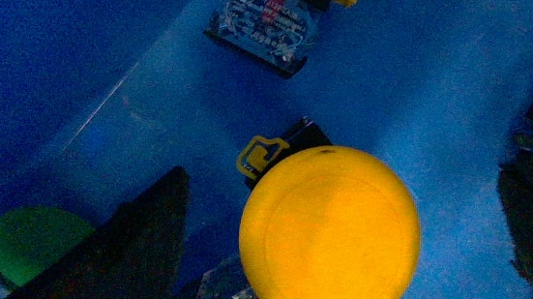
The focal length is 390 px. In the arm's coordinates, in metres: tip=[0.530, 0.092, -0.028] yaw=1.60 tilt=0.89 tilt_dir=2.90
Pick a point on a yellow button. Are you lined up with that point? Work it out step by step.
Yellow button: at (330, 232)
Where the gripper would land if lowered vertically: (335, 174)
Error right in the image ≈ -0.010 m
Error up in the image ≈ -0.015 m
Image right, in the arm's axes = (cos(yaw), sin(yaw)) = (cos(1.60), sin(1.60)) = (-0.029, 1.000)
Image up, in the arm's axes = (-sin(yaw), cos(yaw)) = (-1.000, -0.029)
Move = error right × image right + error up × image up = -0.010 × (-0.029, 1.000) + (-0.015) × (-1.000, -0.029) = (0.015, -0.010) m
Goal = tip + move = (0.530, 0.092) + (0.015, -0.010) = (0.545, 0.082) m
Distance to move = √(0.015² + (-0.010)²) = 0.018 m
Lined up (within 0.02 m)? 0.018 < 0.02, so yes
